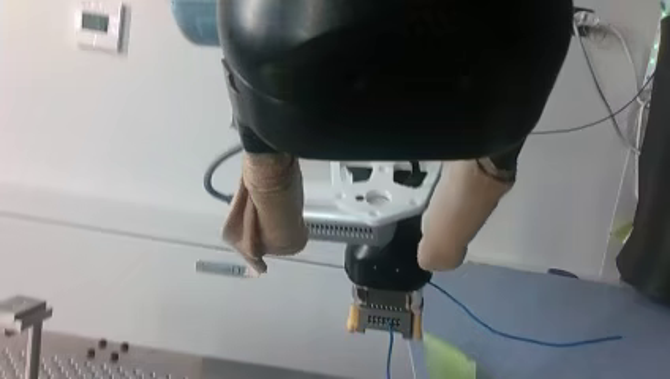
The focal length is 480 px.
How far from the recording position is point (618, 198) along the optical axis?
1274mm

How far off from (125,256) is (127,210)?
0.622 feet

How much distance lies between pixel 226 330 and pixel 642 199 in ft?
3.355

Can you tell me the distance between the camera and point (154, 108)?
4.021ft

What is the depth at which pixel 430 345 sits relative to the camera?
697mm

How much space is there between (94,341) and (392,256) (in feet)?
1.551

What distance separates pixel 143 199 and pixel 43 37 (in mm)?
468

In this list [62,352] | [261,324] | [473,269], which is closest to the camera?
[62,352]

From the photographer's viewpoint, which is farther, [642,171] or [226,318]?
[642,171]

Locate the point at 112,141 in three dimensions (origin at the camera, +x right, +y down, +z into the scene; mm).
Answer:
(-581, -161, 1231)

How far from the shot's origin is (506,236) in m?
1.276

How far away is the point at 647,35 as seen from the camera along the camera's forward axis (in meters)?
1.223

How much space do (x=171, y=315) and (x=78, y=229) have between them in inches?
10.86

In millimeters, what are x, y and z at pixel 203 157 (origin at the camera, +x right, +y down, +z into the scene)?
(-355, -122, 1241)

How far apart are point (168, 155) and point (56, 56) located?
0.365 meters

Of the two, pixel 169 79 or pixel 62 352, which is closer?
pixel 62 352

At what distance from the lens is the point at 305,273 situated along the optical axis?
3.573ft

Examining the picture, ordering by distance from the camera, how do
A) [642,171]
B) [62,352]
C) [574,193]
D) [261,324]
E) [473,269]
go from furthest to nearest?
[574,193] → [642,171] → [473,269] → [261,324] → [62,352]

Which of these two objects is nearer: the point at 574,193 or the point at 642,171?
the point at 642,171

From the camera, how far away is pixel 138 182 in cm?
124.2

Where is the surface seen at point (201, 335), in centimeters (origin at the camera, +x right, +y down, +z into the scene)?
(-29.9, 28.3, 103.6)

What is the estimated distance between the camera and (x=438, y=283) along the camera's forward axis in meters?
1.001

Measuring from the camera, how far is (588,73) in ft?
4.037
